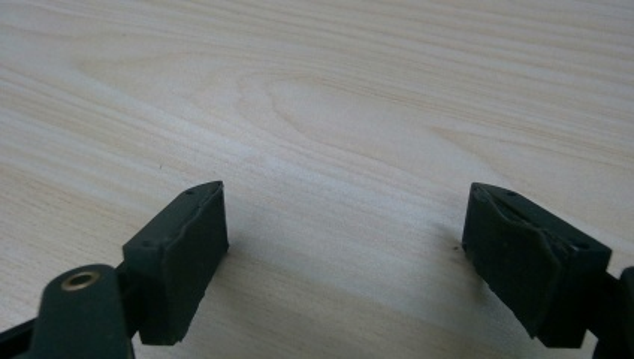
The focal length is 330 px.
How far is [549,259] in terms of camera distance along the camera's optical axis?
62 mm

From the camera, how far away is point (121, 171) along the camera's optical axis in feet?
0.39

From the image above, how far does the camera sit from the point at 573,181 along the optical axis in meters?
0.12

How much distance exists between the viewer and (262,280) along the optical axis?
101mm

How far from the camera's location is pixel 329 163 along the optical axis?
0.398 feet

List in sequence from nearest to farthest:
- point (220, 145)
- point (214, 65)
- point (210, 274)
1. point (210, 274)
2. point (220, 145)
3. point (214, 65)

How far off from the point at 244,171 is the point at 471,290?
85 mm

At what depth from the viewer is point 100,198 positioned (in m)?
0.11

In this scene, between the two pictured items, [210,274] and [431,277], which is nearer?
[210,274]

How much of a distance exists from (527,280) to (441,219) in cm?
4.3

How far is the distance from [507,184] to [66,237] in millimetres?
154

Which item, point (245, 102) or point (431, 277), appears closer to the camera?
point (431, 277)

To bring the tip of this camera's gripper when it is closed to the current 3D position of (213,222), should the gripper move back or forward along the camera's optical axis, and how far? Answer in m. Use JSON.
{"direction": "back", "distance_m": 0.032}

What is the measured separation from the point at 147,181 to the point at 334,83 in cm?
8.4

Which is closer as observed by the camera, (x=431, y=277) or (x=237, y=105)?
(x=431, y=277)

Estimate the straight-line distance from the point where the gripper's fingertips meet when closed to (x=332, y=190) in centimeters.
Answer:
0.5

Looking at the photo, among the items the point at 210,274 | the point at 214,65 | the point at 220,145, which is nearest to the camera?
the point at 210,274

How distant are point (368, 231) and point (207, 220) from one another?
0.05 metres

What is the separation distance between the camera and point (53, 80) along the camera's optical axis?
14.2cm

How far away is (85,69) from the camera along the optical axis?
0.475 feet

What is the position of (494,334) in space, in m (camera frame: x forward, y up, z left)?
(0.093, -0.045, -0.051)

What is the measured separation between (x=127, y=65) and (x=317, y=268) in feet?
0.41

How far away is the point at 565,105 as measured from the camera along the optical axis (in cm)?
13.5

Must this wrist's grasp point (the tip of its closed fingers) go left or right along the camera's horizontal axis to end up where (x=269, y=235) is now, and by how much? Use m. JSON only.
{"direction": "left", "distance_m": 0.024}

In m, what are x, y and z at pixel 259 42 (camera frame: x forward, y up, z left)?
(0.153, 0.064, 0.027)

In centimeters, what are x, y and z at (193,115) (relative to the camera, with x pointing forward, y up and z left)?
(13.2, 2.6, 5.0)

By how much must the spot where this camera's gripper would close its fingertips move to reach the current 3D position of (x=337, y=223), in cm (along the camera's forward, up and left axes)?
(-0.3, -0.8, 0.2)
